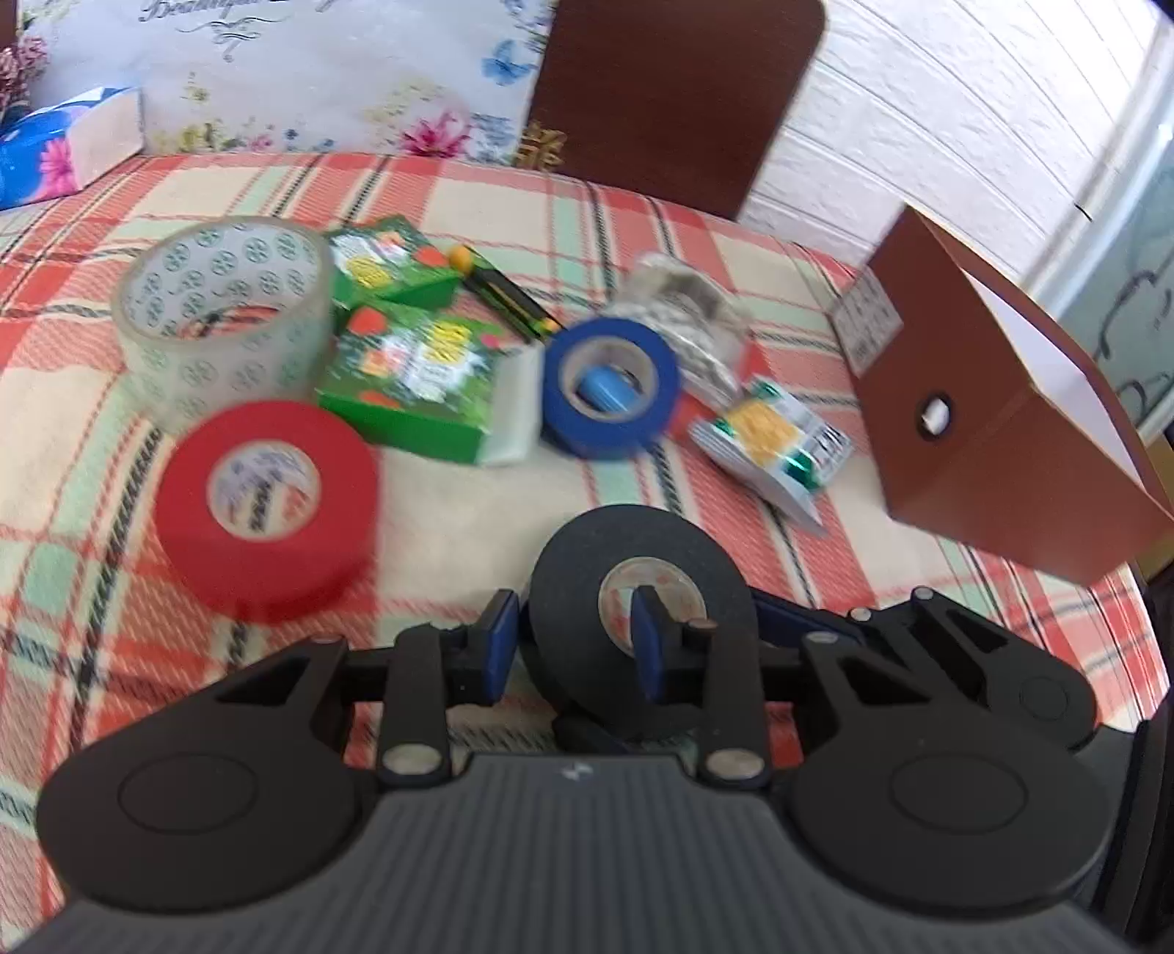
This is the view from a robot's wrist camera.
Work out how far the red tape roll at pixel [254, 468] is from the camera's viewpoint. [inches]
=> Around 6.0 in.
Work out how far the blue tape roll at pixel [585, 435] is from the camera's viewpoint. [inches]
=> Around 7.8 in.
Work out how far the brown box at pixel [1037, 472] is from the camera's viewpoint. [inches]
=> Around 7.7 in.
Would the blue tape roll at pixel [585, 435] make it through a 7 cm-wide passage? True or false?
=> true
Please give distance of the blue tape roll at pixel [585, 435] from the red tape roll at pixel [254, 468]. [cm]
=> ~11.5 cm
